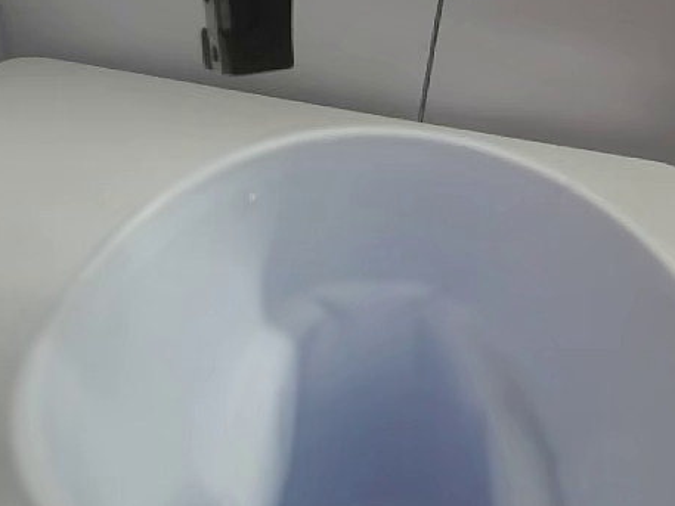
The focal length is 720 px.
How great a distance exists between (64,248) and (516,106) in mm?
390

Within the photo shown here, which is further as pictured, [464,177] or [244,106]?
[244,106]

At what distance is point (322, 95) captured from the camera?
642mm

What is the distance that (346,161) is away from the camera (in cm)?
11.2

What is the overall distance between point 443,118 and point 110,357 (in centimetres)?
57.7

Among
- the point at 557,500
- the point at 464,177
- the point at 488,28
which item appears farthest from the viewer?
the point at 488,28

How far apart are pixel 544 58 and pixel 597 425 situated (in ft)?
1.82

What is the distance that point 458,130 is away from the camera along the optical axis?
2.097ft

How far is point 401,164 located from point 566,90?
0.55 metres

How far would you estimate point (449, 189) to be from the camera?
0.363 feet

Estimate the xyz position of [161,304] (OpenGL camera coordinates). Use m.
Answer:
(-0.023, -0.007, -0.098)

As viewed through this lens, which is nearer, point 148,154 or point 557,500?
point 557,500

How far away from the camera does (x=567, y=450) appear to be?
9.1 centimetres

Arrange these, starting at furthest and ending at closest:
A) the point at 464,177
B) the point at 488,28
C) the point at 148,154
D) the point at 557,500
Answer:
the point at 488,28 > the point at 148,154 > the point at 464,177 > the point at 557,500

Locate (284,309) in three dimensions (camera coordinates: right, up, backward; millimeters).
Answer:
(-9, -9, -118)

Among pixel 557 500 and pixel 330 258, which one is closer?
pixel 557 500

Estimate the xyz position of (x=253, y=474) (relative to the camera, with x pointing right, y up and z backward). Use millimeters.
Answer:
(-12, -32, -106)

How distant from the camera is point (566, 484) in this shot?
0.285 ft

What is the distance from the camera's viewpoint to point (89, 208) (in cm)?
45.6

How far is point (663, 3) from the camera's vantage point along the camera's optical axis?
56.2cm

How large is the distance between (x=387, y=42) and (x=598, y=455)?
1.833 ft

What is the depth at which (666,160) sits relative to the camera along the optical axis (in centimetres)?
63.1

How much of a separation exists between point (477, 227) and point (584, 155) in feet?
1.83
